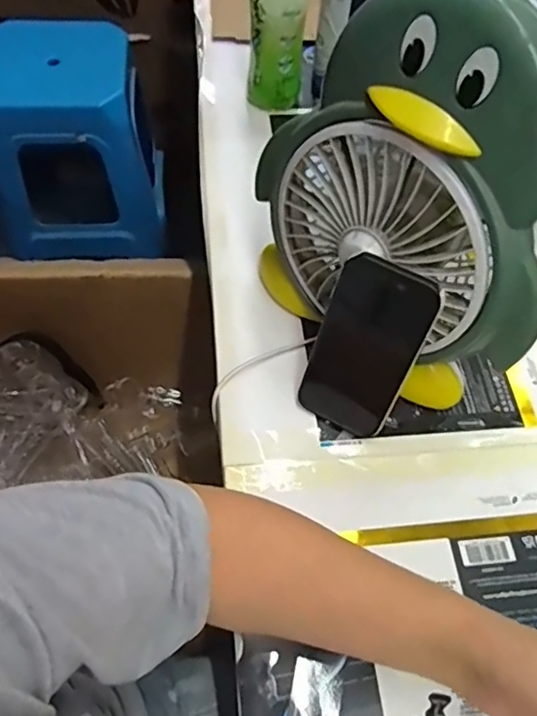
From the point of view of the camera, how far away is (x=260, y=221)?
2.008ft

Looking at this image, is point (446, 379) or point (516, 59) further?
point (446, 379)

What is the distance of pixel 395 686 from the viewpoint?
1.286 feet

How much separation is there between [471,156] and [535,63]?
0.058 metres

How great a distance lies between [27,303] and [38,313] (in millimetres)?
21

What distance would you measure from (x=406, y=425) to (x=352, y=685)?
0.210 meters

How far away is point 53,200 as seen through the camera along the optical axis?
1.522m

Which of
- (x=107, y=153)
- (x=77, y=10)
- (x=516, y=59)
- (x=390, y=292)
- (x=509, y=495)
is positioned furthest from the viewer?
(x=77, y=10)

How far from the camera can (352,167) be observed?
41.9 cm

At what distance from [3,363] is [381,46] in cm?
66.0

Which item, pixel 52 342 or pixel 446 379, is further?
pixel 52 342

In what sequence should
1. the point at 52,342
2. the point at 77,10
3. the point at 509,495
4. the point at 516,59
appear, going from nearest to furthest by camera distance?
the point at 516,59 → the point at 509,495 → the point at 52,342 → the point at 77,10

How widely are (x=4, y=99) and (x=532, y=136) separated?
1.082m

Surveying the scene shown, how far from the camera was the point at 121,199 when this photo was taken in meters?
1.307

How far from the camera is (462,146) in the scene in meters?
0.357

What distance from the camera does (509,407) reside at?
51.9 cm

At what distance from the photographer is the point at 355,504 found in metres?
0.465

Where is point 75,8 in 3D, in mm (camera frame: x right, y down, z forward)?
(-440, -795, 1359)

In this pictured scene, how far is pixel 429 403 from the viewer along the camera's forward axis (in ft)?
1.675

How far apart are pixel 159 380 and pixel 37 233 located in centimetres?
64.0

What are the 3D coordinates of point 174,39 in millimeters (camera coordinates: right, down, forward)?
(-225, -762, 1424)

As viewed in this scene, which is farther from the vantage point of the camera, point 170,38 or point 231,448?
point 170,38

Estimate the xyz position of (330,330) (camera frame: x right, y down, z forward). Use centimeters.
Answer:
(7.1, -3.1, 66.4)
